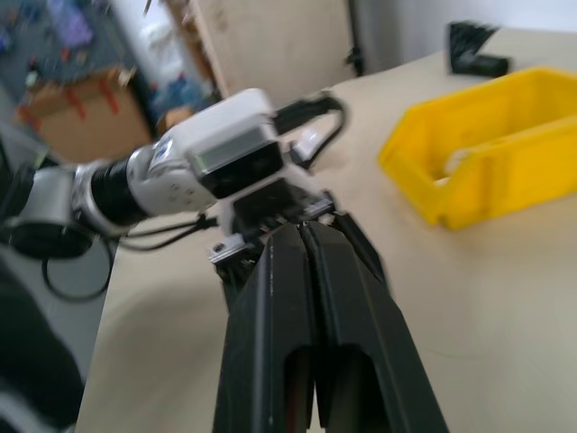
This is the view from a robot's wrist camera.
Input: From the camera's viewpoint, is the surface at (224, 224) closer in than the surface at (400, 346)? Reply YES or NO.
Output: NO.
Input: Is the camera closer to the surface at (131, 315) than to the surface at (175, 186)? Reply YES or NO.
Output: NO.
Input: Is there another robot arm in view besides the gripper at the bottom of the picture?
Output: Yes, there is.
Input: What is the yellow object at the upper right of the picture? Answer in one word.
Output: Bin
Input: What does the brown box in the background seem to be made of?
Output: It seems to be made of cardboard.
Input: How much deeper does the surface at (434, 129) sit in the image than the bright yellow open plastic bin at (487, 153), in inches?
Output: 4.2
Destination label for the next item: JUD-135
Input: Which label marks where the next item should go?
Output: The next item should go to JUD-135.
